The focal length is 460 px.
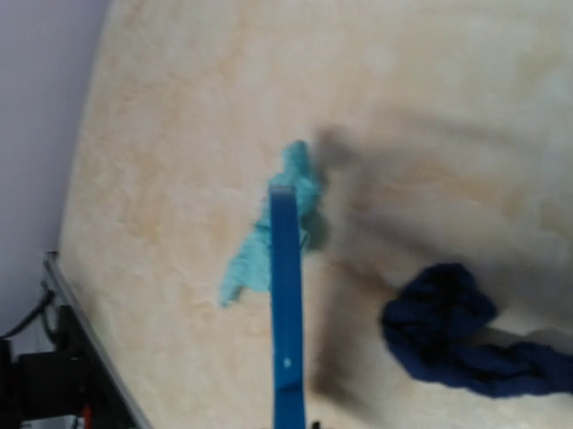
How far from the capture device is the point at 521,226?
13.8 cm

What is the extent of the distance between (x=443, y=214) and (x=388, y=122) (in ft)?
0.149

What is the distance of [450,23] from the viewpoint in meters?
0.161

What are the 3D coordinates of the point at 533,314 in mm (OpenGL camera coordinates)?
(79, -32, -132)

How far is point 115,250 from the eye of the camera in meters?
0.383

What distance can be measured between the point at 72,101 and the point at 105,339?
0.931 ft

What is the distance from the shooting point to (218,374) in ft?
0.833

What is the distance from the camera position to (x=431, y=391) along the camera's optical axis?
15.6 centimetres

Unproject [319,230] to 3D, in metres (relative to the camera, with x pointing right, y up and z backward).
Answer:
(0.017, -0.007, -0.205)

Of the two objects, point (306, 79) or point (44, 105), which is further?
point (44, 105)

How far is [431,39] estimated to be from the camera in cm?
16.8

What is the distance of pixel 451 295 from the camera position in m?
0.146

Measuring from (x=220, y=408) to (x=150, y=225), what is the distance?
0.479 ft

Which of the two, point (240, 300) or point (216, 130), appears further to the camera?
point (216, 130)

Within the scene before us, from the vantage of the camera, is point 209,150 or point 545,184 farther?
point 209,150

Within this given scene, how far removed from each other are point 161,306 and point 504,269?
0.236 meters

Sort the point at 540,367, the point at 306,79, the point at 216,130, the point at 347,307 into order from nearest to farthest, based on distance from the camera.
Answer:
the point at 540,367
the point at 347,307
the point at 306,79
the point at 216,130

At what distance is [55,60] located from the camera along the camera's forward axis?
18.68 inches

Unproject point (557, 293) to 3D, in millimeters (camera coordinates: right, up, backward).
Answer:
(85, -24, -127)

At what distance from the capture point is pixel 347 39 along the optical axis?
20.0 cm

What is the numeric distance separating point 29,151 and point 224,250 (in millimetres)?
365

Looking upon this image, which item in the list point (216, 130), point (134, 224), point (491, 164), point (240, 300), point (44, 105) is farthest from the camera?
point (44, 105)

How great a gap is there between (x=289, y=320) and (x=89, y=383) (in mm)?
353
